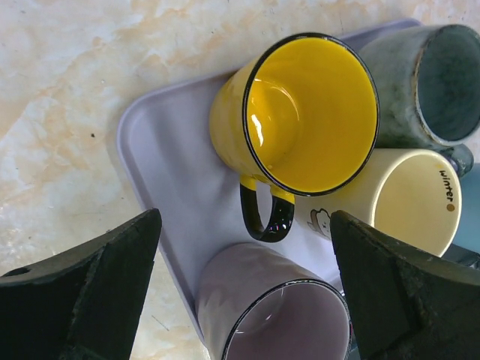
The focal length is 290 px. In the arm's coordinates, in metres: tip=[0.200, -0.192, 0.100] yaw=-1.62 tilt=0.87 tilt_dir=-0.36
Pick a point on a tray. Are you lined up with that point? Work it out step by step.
Tray: pixel (178, 176)
Going straight down, the gripper lands at: (209, 199)
Offset right in the picture ≈ -0.023 m
Offset up in the picture ≈ 0.018 m
Picture right, in the arm's axes = (cos(yaw), sin(yaw)) = (cos(-1.62), sin(-1.62)) = (-0.049, -0.999)
Picture up, in the arm's axes = (-sin(yaw), cos(yaw)) = (0.999, -0.049)
Move = offset right · picture right + offset up · picture up = -0.023 · (-0.049, -0.999) + 0.018 · (0.999, -0.049) = (0.019, 0.022) m
New position = tip + move = (0.200, -0.192) + (0.019, 0.022) = (0.219, -0.170) m
Length of the move = √(0.019² + 0.022²) = 0.029 m
Lined up (within 0.02 m)? 0.029 ≥ 0.02, so no
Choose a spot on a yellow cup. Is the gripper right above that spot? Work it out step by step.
Yellow cup: pixel (294, 118)
Going straight down, the gripper lands at: (209, 199)
Offset right in the picture ≈ 0.068 m
Offset up in the picture ≈ 0.064 m
Picture right, in the arm's axes = (cos(yaw), sin(yaw)) = (cos(-1.62), sin(-1.62)) = (-0.049, -0.999)
Picture up, in the arm's axes = (-sin(yaw), cos(yaw)) = (0.999, -0.049)
Move = offset right · picture right + offset up · picture up = 0.068 · (-0.049, -0.999) + 0.064 · (0.999, -0.049) = (0.061, -0.071) m
New position = tip + move = (0.200, -0.192) + (0.061, -0.071) = (0.261, -0.263) m
Length of the move = √(0.061² + (-0.071)²) = 0.094 m
Lined up (within 0.02 m)? 0.094 ≥ 0.02, so no
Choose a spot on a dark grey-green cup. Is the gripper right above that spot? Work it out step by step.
Dark grey-green cup: pixel (442, 80)
Going straight down, the gripper lands at: (209, 199)
Offset right in the picture ≈ 0.181 m
Offset up in the picture ≈ 0.094 m
Picture right, in the arm's axes = (cos(yaw), sin(yaw)) = (cos(-1.62), sin(-1.62)) = (-0.049, -0.999)
Picture up, in the arm's axes = (-sin(yaw), cos(yaw)) = (0.999, -0.049)
Move = offset right · picture right + offset up · picture up = 0.181 · (-0.049, -0.999) + 0.094 · (0.999, -0.049) = (0.085, -0.185) m
New position = tip + move = (0.200, -0.192) + (0.085, -0.185) = (0.285, -0.377) m
Length of the move = √(0.085² + (-0.185)²) = 0.204 m
Lined up (within 0.02 m)? 0.204 ≥ 0.02, so no
